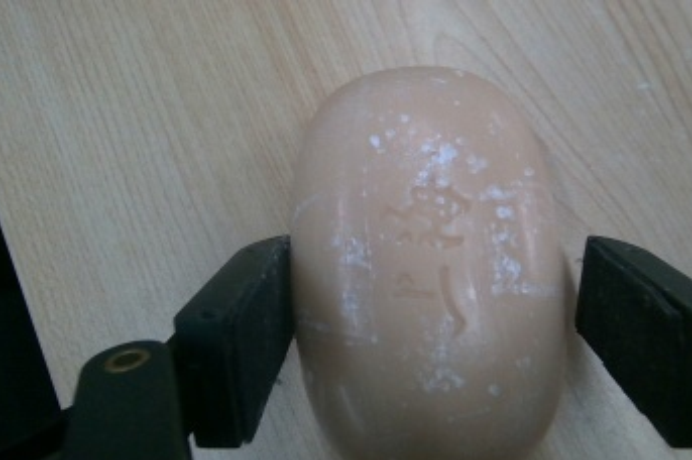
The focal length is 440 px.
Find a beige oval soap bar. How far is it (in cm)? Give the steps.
Pixel: (426, 263)
Edges: (293, 280), (561, 270)
Span in the image = sqrt((561 - 293)^2 + (280 - 270)^2) = 268 px
Real span: about 4.9 cm
Depth = focal length * real span / span in the image = 440 * 4.9 / 268 = 8.0 cm
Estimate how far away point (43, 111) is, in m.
0.120
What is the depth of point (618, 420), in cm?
10.4
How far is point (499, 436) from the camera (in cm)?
7.3
